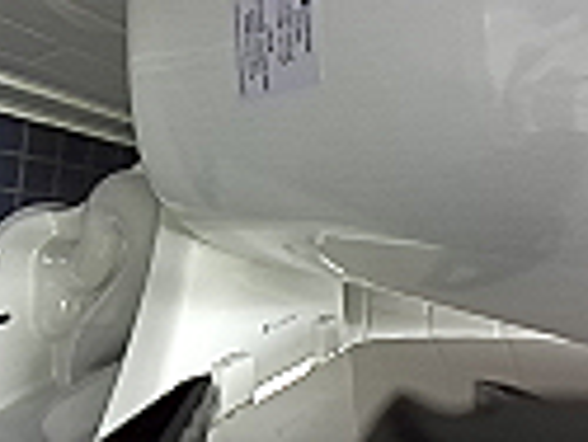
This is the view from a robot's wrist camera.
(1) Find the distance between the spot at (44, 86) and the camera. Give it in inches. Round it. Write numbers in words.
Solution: Twenty-three inches.
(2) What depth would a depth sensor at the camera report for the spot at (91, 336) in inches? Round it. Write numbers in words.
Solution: Nineteen inches.
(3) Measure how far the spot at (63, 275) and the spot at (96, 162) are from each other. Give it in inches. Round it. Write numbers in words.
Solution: Eight inches.
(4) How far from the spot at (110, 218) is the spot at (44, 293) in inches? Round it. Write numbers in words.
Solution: Eight inches.
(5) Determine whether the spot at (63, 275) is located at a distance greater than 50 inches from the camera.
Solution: No.
